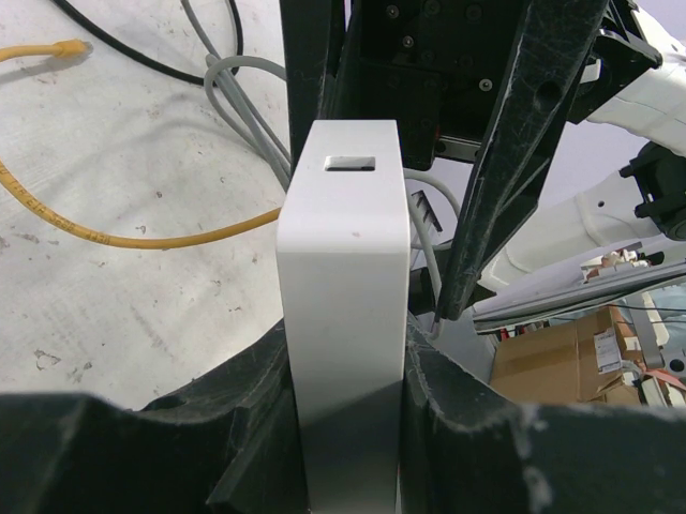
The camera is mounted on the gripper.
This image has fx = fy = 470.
how far behind the spot at (413, 341), depth-wise, is the spot at (682, 210)? Answer: 28.7 cm
how far behind the spot at (370, 436), depth-wise, is the spot at (33, 25)? Answer: 23.5 cm
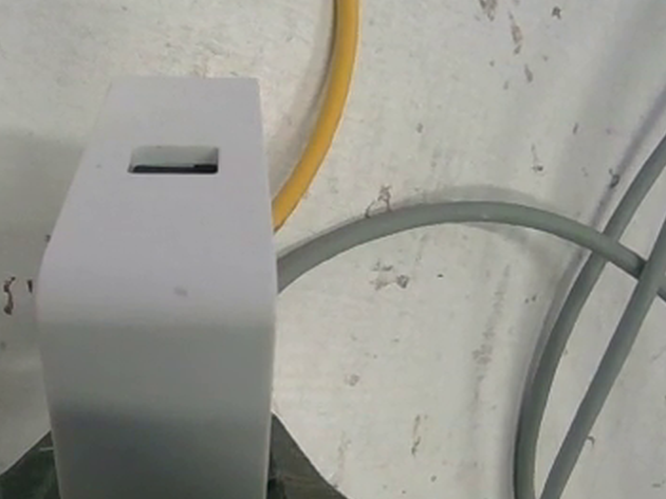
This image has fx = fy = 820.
how far behind the spot at (29, 69), depth-wise, is the spot at (355, 395)? Answer: 8.2 cm
how far behind the spot at (84, 465), depth-wise, is the spot at (16, 88)? Answer: 9.4 cm
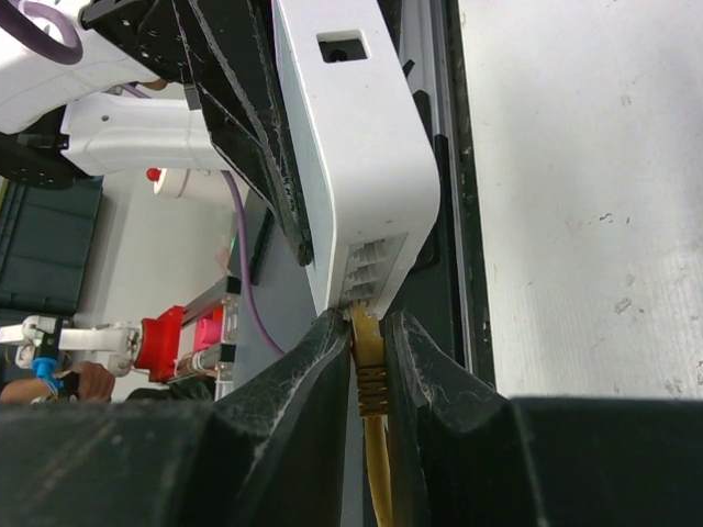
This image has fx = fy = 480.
how far behind the spot at (579, 471), depth-wise, is the spot at (702, 78)? Answer: 25.0 cm
how far behind the spot at (353, 37), depth-wise, is the spot at (185, 122)? Answer: 30.3 cm
